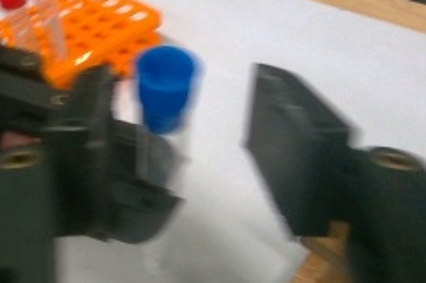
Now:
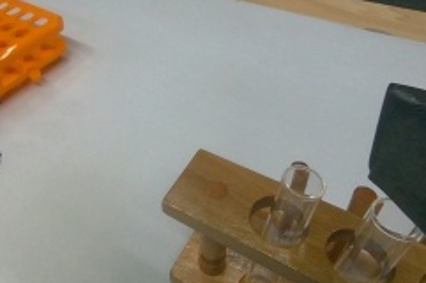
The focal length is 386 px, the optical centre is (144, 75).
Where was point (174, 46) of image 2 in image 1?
[271, 53]
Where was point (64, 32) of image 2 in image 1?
[160, 29]
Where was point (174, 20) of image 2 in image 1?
[271, 25]
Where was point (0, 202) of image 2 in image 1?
hidden
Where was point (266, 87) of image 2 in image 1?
[377, 109]
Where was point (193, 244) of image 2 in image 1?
[303, 274]
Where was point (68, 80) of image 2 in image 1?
hidden
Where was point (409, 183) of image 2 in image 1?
on the gripper
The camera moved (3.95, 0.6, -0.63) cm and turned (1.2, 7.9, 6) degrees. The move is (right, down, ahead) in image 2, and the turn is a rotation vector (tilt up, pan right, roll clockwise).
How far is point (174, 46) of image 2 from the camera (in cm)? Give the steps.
In image 1: (271, 53)
Lens distortion: small
Corrected for the turn = (271, 53) rotated by (-1.2, -7.9, -6) degrees = (212, 52)
Disparity in x = 212 − 174 = 38 px
Pixels from centre = 212 − 144 = 68 px
Depth = (focal length × move right − pixels from centre × move ahead) ÷ disparity = (386 × 3.95 − 68 × (-0.63)) ÷ 38 = (1524.7 − (-42.84)) ÷ 38 = 1567.54 ÷ 38 = 41.3 cm
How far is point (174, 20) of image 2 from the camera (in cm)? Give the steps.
In image 1: (271, 25)
Lens distortion: small
Corrected for the turn = (271, 25) rotated by (-1.2, -7.9, -6) degrees = (209, 25)
Disparity in x = 209 − 174 = 35 px
Pixels from centre = 209 − 144 = 65 px
Depth = (focal length × move right − pixels from centre × move ahead) ÷ disparity = (386 × 3.95 − 65 × (-0.63)) ÷ 35 = (1524.7 − (-40.95)) ÷ 35 = 1565.65 ÷ 35 = 44.7 cm
